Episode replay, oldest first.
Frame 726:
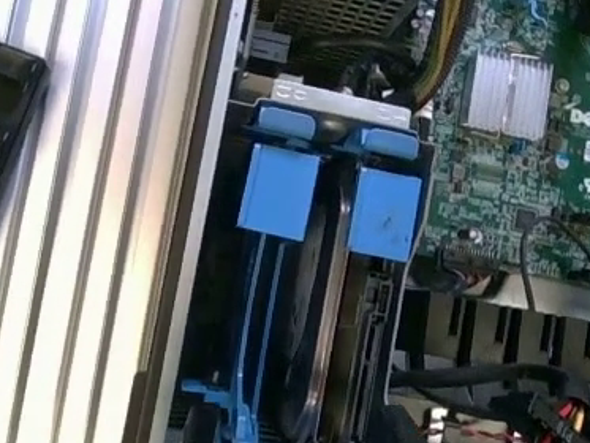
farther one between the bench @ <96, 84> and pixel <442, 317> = the bench @ <96, 84>
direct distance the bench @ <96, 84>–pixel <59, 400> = 0.18 m
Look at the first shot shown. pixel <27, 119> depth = 0.32 m
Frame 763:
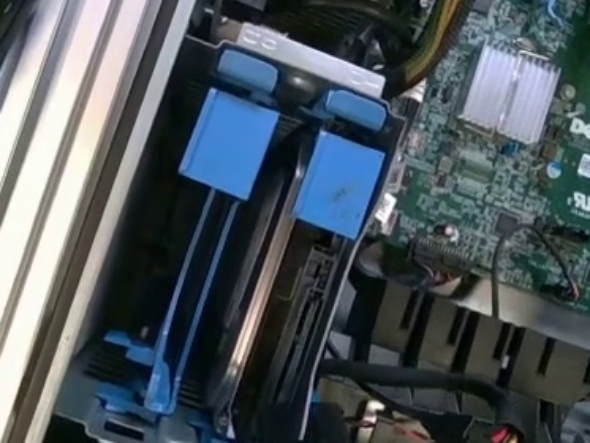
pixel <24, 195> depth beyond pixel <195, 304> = 0.11 m
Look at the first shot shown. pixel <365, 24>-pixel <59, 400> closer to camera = pixel <365, 24>
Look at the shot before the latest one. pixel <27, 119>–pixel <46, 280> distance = 0.09 m
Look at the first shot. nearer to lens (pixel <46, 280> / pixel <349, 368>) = pixel <349, 368>
